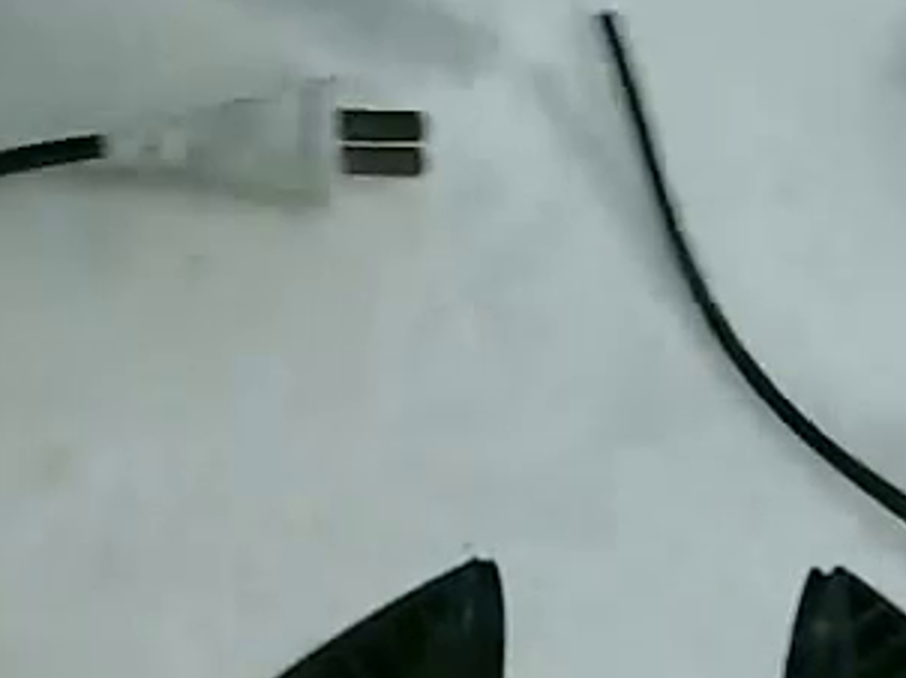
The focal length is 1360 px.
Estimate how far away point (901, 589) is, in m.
0.26
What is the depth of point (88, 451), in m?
0.24
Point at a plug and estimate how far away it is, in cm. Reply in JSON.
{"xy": [292, 139], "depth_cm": 23.4}
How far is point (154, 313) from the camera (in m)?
0.24
